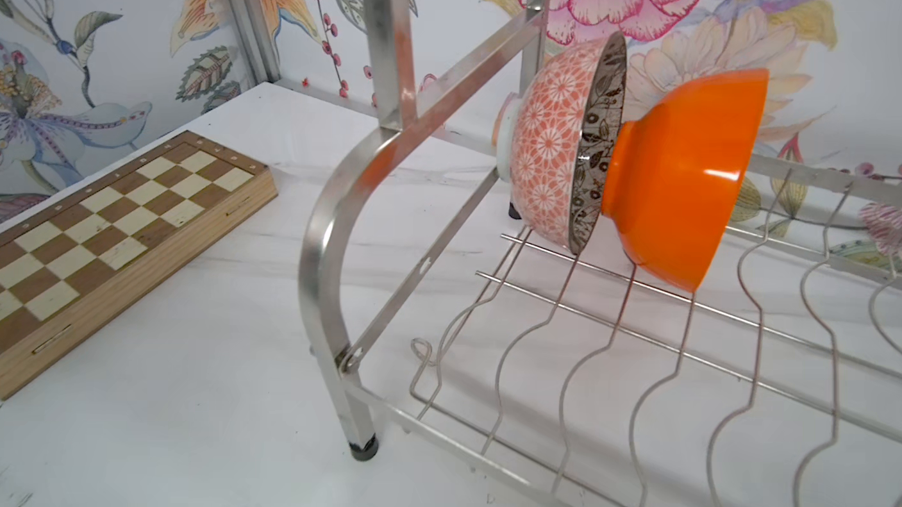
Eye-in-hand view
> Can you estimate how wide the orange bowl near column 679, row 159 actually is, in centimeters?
The orange bowl near column 679, row 159: about 7 centimeters.
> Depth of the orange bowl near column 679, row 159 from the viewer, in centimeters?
The depth is 21 centimeters.
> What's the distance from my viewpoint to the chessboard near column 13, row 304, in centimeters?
That's 28 centimeters.
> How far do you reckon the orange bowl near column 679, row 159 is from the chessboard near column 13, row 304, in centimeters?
Looks like 41 centimeters.
